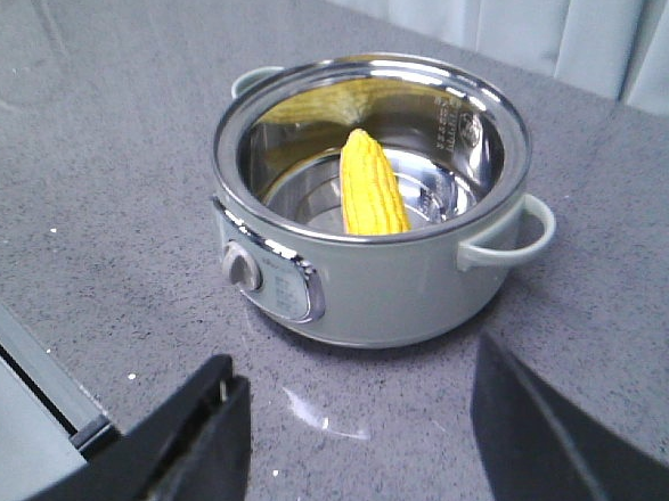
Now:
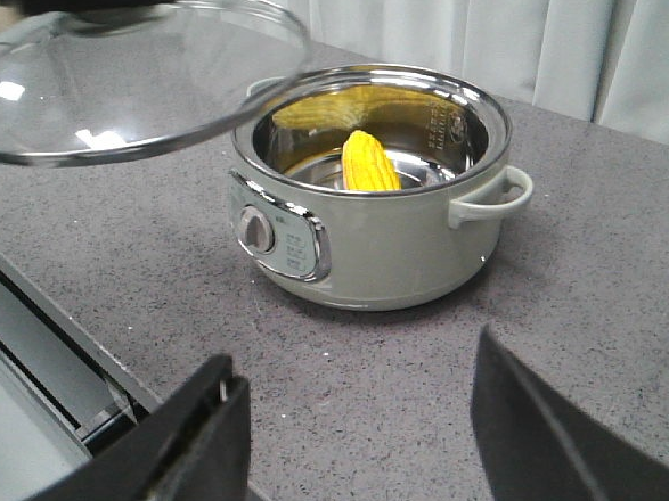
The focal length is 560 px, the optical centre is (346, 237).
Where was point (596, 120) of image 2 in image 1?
[624, 98]
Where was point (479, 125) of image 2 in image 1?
[496, 136]
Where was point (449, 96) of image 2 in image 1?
[465, 97]
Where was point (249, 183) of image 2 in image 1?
[232, 216]
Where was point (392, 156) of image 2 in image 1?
[397, 158]
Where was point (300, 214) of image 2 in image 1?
[288, 259]
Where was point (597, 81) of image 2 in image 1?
[628, 56]
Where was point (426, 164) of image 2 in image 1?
[436, 168]
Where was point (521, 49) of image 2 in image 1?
[543, 17]
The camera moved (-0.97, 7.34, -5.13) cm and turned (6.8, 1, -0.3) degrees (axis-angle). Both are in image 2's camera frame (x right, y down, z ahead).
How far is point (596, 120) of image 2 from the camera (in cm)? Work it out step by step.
In image 1: (624, 98)
Lens distortion: small
With the camera's turn undone = (624, 98) rotated by (-6.8, -1, 0.3) degrees = (607, 169)
Parallax in y = 169 - 120 = 49 px
Pixels from centre = 169 - 237 = -68 px
Depth = (focal length * move down - pixels from centre * move ahead) / parallax = (560 * 7.34 - (-68) * (-5.13)) / 49 = (4110.4 - 348.84) / 49 = 3761.56 / 49 = 76.8 cm
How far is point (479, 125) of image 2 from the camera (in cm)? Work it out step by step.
In image 1: (496, 136)
Lens distortion: small
With the camera's turn undone = (496, 136) rotated by (-6.8, -1, 0.3) degrees = (484, 205)
Parallax in y = 205 - 125 = 80 px
Pixels from centre = 205 - 237 = -32 px
Depth = (focal length * move down - pixels from centre * move ahead) / parallax = (560 * 7.34 - (-32) * (-5.13)) / 80 = (4110.4 - 164.16) / 80 = 3946.24 / 80 = 49.3 cm
